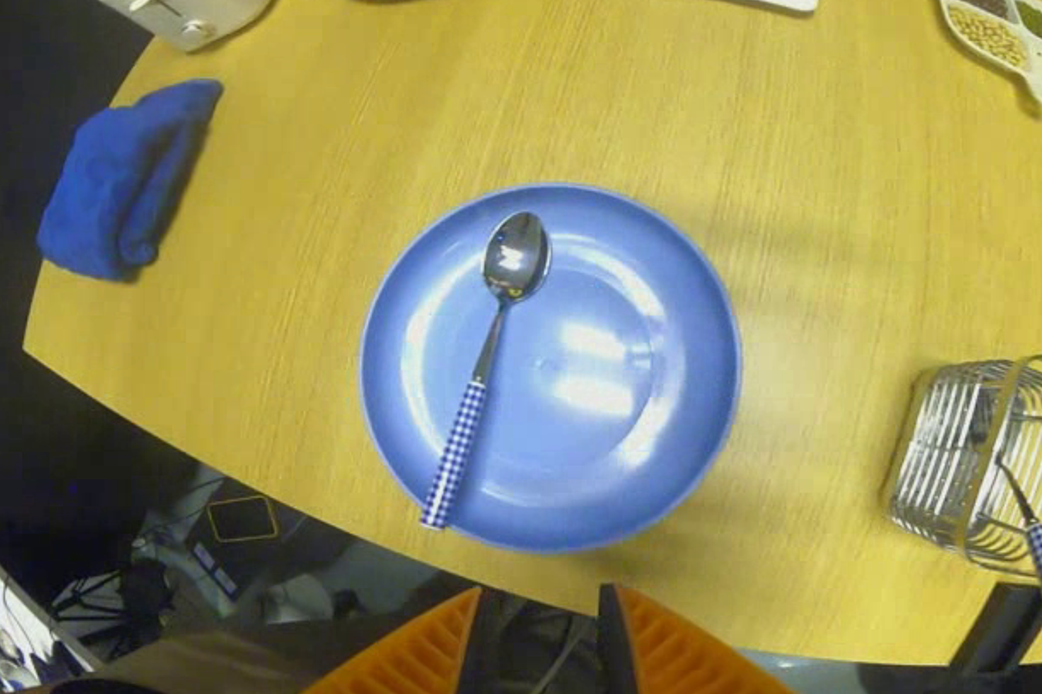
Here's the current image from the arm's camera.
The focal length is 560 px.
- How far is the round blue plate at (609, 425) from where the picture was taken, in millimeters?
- 295 millimeters
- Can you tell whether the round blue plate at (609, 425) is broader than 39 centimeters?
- no
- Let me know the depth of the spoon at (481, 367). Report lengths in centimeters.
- 30.2 centimeters
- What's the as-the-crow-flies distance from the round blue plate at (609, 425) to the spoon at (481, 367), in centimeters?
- 7.8 centimeters
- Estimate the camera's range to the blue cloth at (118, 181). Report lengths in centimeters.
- 32.6 centimeters
